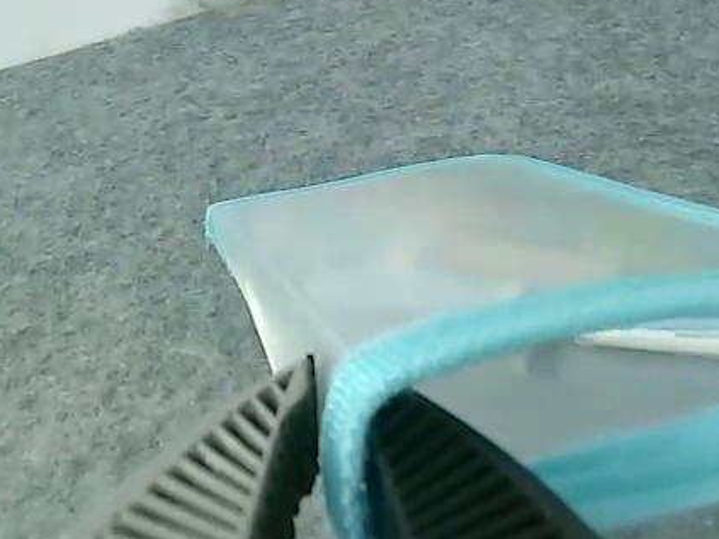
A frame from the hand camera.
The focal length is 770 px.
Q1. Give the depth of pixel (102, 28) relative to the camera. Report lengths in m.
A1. Looks like 0.392 metres.

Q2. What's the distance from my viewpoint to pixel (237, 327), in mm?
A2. Roughly 262 millimetres.

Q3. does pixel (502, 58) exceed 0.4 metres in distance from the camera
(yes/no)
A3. No

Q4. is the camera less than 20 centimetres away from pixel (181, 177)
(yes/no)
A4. No

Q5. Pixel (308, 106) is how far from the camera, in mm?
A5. About 324 millimetres.

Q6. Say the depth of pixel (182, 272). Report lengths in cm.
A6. Approximately 28.1 centimetres.

